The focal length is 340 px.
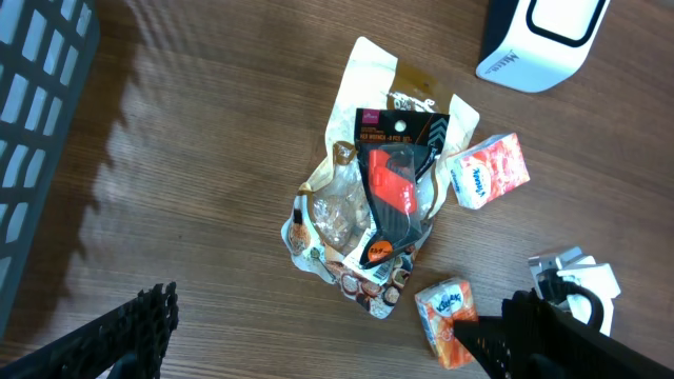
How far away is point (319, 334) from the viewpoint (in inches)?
12.41

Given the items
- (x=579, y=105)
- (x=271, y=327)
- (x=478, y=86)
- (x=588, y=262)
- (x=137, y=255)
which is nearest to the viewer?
(x=588, y=262)

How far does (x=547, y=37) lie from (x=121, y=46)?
1.227 ft

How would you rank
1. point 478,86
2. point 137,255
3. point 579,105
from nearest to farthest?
point 137,255 < point 478,86 < point 579,105

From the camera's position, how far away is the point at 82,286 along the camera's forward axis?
10.71 inches

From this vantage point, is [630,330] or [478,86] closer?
[478,86]

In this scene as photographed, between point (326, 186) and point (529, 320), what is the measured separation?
0.760 feet

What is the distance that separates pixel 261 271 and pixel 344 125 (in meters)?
0.15

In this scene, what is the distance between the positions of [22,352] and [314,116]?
0.30 metres

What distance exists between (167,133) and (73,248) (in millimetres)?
119

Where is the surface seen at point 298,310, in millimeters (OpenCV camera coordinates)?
(-36, 109, 311)

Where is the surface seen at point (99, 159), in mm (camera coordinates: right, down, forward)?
(-196, -26, 278)

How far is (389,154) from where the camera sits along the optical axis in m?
0.29

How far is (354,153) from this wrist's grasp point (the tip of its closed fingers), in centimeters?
22.1

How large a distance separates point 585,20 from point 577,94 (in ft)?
0.36

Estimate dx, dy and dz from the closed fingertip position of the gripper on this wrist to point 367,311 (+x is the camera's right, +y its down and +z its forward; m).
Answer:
(0.028, 0.076, 0.217)

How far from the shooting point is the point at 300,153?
1.040 feet

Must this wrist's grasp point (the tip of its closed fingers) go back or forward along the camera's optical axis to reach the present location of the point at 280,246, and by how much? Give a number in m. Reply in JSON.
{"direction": "forward", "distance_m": 0.215}

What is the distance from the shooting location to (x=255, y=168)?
30.7 cm

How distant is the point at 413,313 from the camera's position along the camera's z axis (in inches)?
13.30

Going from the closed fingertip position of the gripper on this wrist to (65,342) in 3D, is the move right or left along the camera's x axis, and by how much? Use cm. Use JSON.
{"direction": "left", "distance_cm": 5.1}

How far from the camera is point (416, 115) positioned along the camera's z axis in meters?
0.29

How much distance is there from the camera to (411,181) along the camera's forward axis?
0.909 feet

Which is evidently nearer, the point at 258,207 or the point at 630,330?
the point at 258,207

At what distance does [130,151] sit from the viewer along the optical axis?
0.28 metres

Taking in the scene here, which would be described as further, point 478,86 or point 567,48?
point 478,86

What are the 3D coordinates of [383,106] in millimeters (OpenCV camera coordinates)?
(40, -73, 298)
